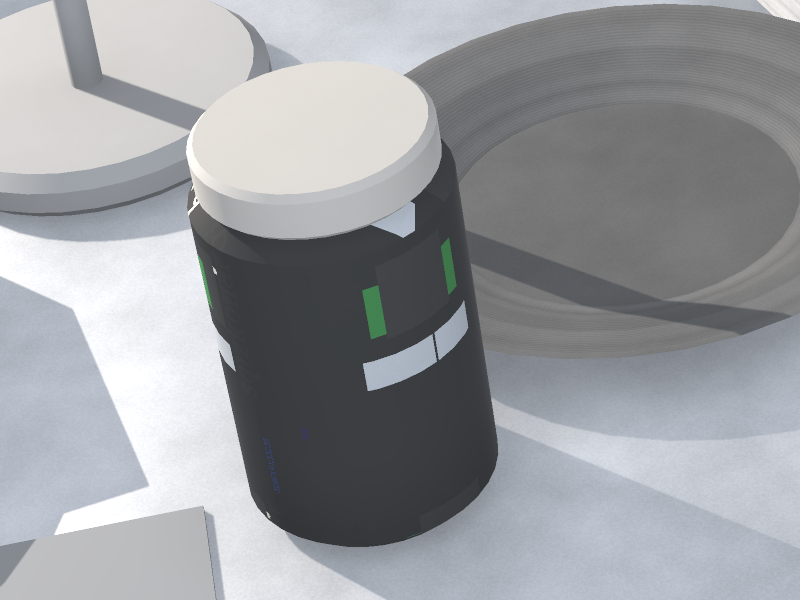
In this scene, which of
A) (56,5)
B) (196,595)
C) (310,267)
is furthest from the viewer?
(56,5)

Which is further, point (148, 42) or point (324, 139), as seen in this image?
point (148, 42)

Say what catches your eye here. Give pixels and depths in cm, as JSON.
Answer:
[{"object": "plate", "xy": [626, 176], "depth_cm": 95.4}]

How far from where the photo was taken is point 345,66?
800 mm

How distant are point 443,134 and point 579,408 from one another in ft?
0.499

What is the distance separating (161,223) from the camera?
97.8 cm

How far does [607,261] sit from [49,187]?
20.1 centimetres

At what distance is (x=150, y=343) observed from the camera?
922mm

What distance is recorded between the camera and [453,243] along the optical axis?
784 mm

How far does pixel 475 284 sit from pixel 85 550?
160mm

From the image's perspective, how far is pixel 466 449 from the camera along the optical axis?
817mm

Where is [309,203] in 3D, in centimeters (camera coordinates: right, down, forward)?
(-2.4, -2.6, 75.1)

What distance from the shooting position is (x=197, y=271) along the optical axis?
952 millimetres

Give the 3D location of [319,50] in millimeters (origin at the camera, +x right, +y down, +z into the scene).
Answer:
(-30, -93, 1056)

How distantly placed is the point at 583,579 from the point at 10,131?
312 millimetres

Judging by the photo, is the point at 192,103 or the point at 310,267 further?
the point at 192,103

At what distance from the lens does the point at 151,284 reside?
94.9 centimetres

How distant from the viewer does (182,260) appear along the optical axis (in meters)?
0.958
